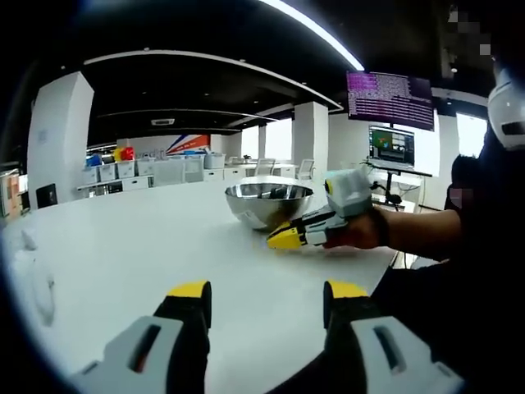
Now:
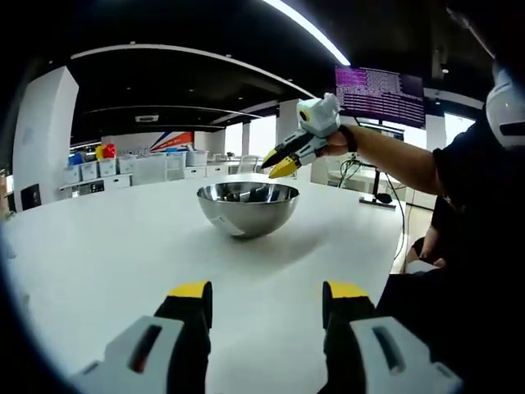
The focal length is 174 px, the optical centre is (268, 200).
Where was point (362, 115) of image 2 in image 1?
[373, 119]
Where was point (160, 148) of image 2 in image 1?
[176, 150]
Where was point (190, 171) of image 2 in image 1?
[208, 174]
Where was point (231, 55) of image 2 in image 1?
[245, 60]
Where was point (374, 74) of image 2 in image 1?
[383, 78]
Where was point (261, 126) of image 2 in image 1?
[277, 129]
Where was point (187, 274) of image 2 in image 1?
[217, 259]
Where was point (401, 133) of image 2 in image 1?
[411, 135]
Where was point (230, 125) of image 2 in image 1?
[246, 128]
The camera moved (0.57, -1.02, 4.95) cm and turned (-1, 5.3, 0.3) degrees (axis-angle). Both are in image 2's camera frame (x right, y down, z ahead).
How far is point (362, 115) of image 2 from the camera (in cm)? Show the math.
Match in image 1: (373, 119)
Lens distortion: too large to triangulate
Depth by eye ≈ 83.8 cm
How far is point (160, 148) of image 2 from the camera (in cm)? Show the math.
Match in image 1: (176, 150)
Lens distortion: too large to triangulate
Depth by eye ≈ 605.3 cm
